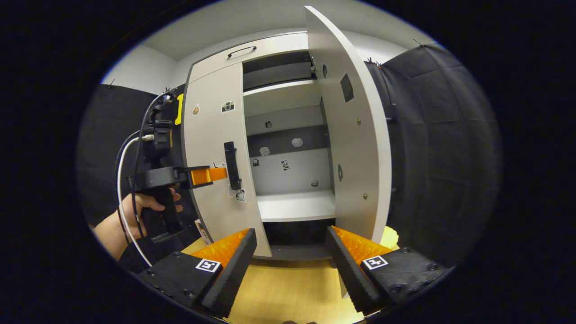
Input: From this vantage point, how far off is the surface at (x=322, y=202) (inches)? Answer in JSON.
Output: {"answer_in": 19.1}
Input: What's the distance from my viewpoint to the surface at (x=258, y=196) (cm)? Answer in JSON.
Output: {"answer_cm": 65.4}
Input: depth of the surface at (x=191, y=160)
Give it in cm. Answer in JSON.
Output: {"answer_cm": 40.5}
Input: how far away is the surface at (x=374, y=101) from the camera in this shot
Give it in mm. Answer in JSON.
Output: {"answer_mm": 103}
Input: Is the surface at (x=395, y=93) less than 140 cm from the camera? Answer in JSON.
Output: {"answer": true}
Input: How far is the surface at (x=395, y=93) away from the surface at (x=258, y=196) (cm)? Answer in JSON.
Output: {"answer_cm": 114.4}
